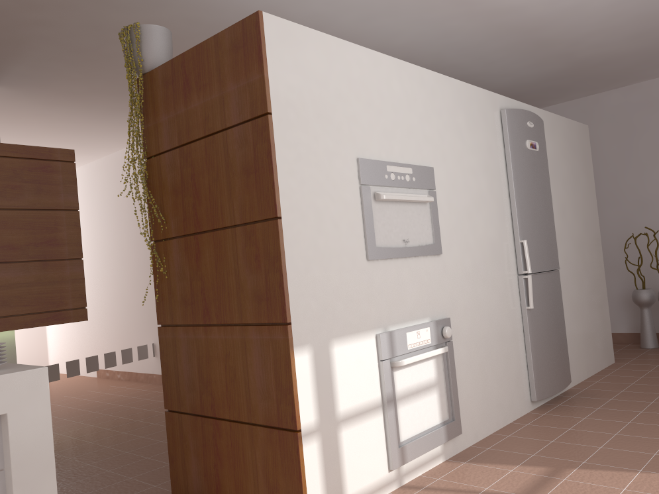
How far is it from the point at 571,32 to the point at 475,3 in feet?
3.40

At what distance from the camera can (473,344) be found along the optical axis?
320cm

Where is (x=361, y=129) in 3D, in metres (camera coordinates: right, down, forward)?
(0.15, -0.53, 2.65)

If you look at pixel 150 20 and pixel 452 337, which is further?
pixel 150 20

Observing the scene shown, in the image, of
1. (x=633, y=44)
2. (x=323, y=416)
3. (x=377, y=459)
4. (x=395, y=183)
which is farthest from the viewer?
(x=633, y=44)

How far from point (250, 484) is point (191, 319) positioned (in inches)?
29.2

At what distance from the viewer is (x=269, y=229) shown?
2243 mm

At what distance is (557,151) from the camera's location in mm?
4396

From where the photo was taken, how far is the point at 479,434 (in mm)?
3151

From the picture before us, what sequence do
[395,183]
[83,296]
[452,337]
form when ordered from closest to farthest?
[395,183] < [452,337] < [83,296]

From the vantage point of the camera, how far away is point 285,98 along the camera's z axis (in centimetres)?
231

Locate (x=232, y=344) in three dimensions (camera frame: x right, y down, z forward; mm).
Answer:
(-399, 403, 2416)

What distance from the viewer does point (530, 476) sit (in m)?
2.58

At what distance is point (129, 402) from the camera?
16.9 ft

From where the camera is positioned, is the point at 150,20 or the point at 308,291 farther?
the point at 150,20

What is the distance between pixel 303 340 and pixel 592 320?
126 inches

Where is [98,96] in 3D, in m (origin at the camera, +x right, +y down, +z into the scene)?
(-1.79, -1.17, 4.54)

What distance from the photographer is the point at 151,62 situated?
2768mm

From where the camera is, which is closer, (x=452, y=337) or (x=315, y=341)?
(x=315, y=341)

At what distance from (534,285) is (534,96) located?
109 inches

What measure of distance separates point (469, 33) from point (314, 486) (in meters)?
3.12

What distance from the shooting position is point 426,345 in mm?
2823

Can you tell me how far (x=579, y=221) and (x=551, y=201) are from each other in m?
0.67
